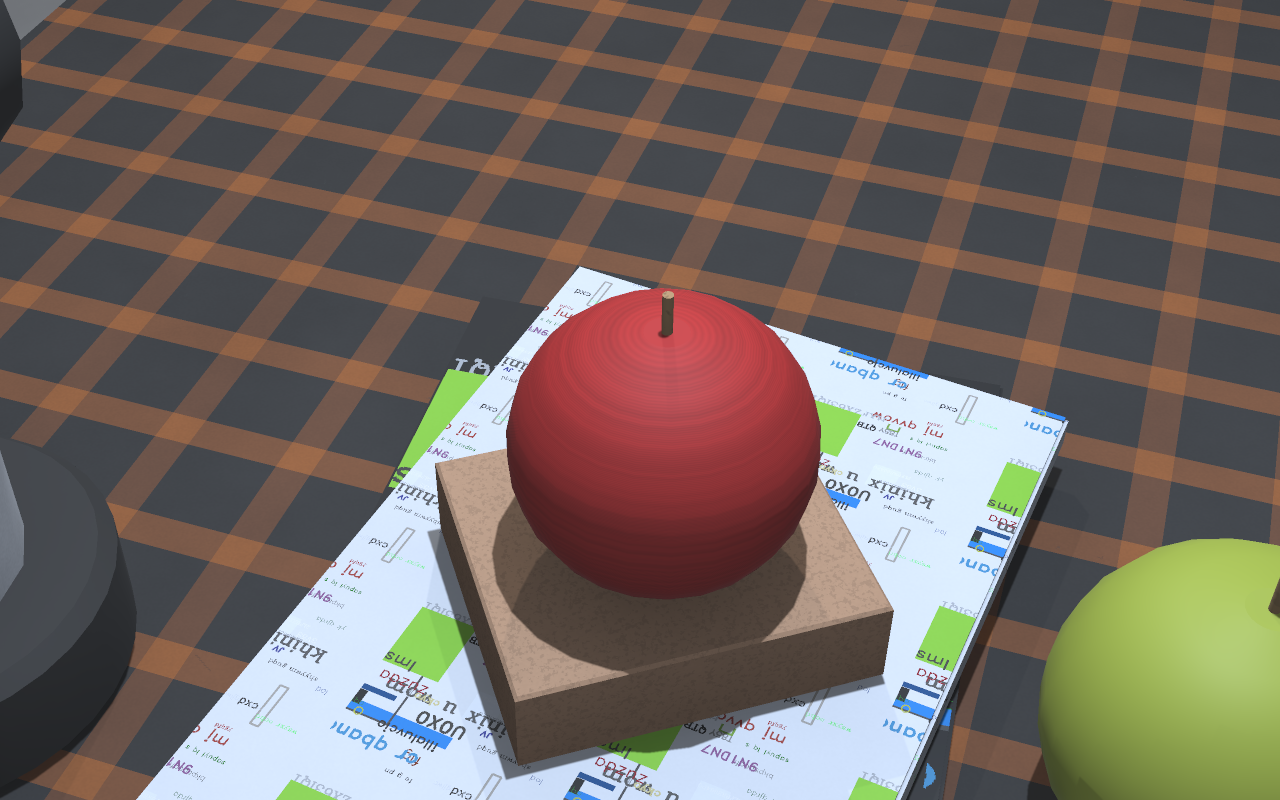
Q1. From this vantage point, how far off is the spot at pixel 1037,750?
A1. 43.3 cm

Q2. From this vantage point, how far off is the spot at pixel 665,539?
A2. 36.9 cm

Q3. From this vantage point, how far off is the spot at pixel 619,769?
A3. 40.2 cm

